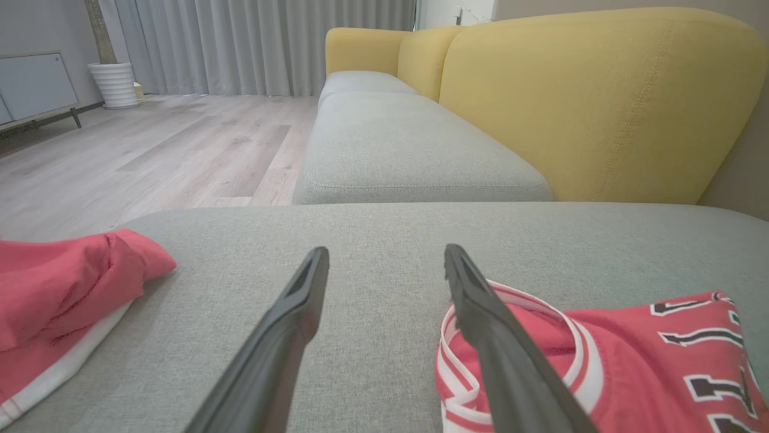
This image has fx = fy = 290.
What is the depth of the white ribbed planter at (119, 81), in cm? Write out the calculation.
Real span ≈ 30.7 cm
Endpoints: (99, 90), (134, 76)
Span in pixels = √((134 − 99)² + (90 − 76)²) = 38 px
Distance from the camera = focal length × real span ÷ span in pixels = 290 × 30.7 ÷ 38 = 234.3 cm
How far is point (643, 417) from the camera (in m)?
0.137
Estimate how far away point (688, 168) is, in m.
0.572
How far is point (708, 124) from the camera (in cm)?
52.4
